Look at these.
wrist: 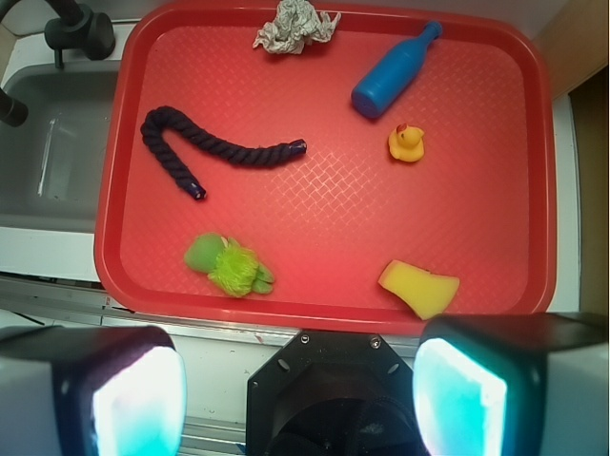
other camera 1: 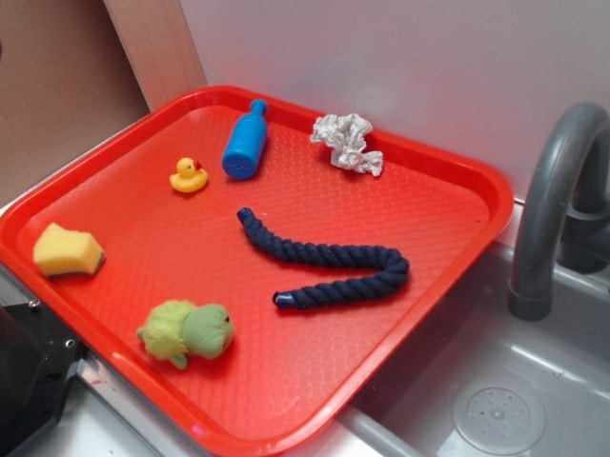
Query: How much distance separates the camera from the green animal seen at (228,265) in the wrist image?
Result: 0.255 m
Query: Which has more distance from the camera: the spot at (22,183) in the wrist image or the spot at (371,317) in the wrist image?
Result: The spot at (22,183) in the wrist image
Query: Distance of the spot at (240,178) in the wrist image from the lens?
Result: 0.291 m
